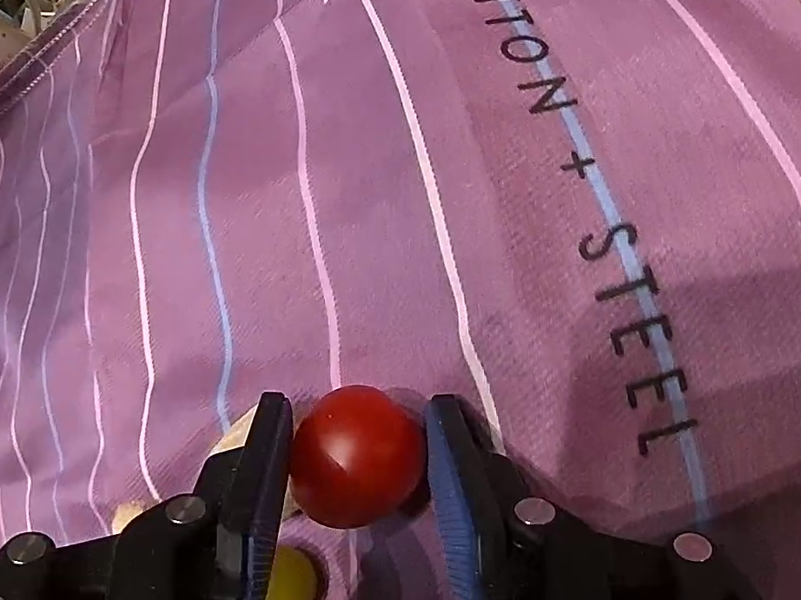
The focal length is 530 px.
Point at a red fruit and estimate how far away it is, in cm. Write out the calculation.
Location: (358, 452)
Edge pixels: (305, 417), (401, 504)
Apparent size = sqrt((401 - 305)^2 + (504 - 417)^2) = 130 px
Actual size ≈ 2.9 cm
Depth = focal length * actual size / apparent size = 530 * 2.9 / 130 = 11.8 cm
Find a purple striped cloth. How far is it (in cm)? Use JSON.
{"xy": [522, 115], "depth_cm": 12.9}
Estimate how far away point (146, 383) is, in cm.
19.3
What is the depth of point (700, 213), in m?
0.100
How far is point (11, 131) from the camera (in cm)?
39.8
